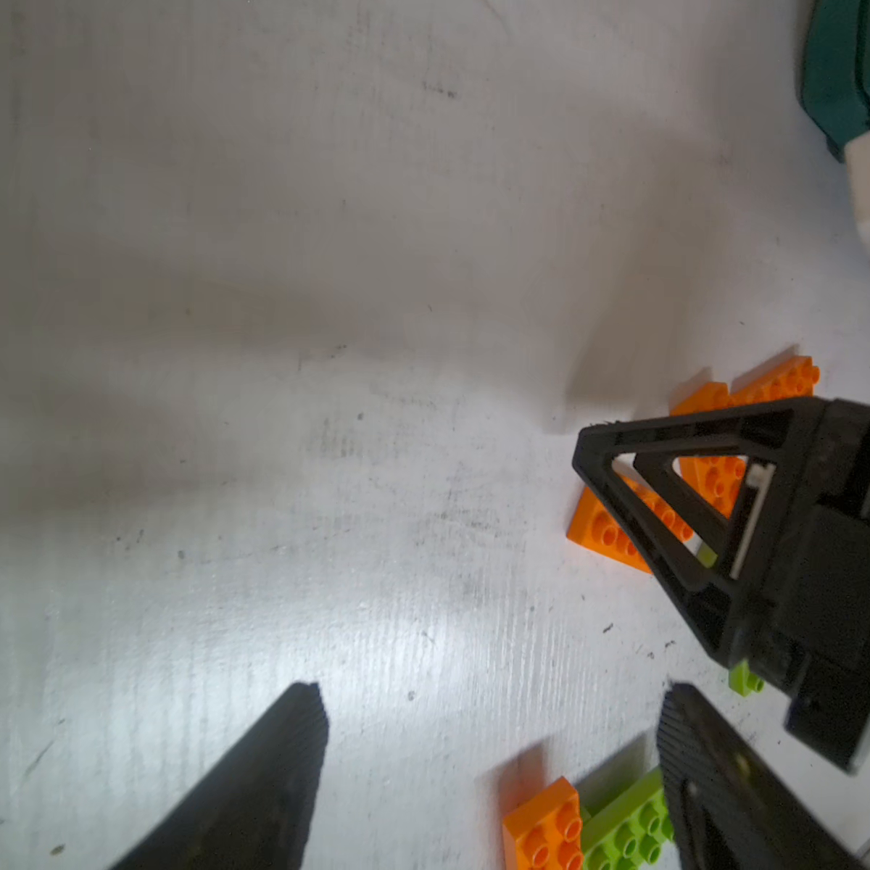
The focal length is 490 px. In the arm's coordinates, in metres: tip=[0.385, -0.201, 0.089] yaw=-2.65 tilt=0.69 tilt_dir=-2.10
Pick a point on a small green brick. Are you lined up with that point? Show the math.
Small green brick: at (628, 831)
Where the gripper would land, going straight down: (362, 580)
Offset right in the picture ≈ 0.110 m
Offset up in the picture ≈ -0.130 m
Picture right, in the arm's axes = (cos(yaw), sin(yaw)) = (cos(-2.65), sin(-2.65)) = (-0.882, -0.472)
Picture up, in the arm's axes = (-sin(yaw), cos(yaw)) = (0.472, -0.882)
Move = offset right × picture right + offset up × picture up = 0.110 × (-0.882, -0.472) + (-0.130) × (0.472, -0.882) = (-0.158, 0.063) m
Goal = tip + move = (0.385, -0.201) + (-0.158, 0.063) = (0.227, -0.138) m
Length of the move = √((-0.158)² + 0.063²) = 0.170 m
Lined up (within 0.02 m)? 0.170 ≥ 0.02, so no
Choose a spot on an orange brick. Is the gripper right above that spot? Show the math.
Orange brick: at (541, 831)
Where the gripper would land, going straight down: (362, 580)
Offset right in the picture ≈ 0.061 m
Offset up in the picture ≈ -0.106 m
Picture right, in the arm's axes = (cos(yaw), sin(yaw)) = (cos(-2.65), sin(-2.65)) = (-0.882, -0.472)
Picture up, in the arm's axes = (-sin(yaw), cos(yaw)) = (0.472, -0.882)
Move = offset right × picture right + offset up × picture up = 0.061 × (-0.882, -0.472) + (-0.106) × (0.472, -0.882) = (-0.104, 0.065) m
Goal = tip + move = (0.385, -0.201) + (-0.104, 0.065) = (0.281, -0.136) m
Length of the move = √((-0.104)² + 0.065²) = 0.123 m
Lined up (within 0.02 m)? 0.123 ≥ 0.02, so no
